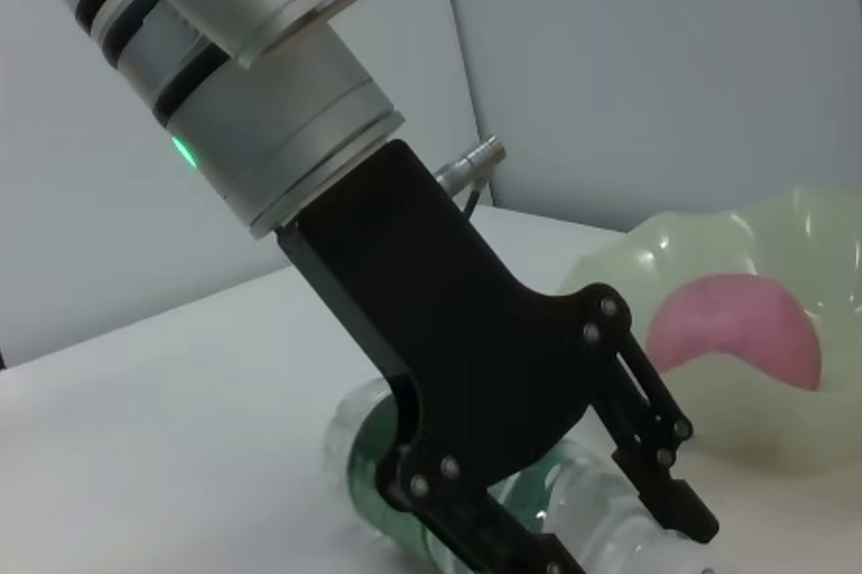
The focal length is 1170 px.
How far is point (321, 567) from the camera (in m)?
0.465
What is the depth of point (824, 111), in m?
0.633
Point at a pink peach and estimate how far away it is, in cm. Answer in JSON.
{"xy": [729, 329], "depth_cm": 46.5}
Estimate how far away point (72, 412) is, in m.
0.699
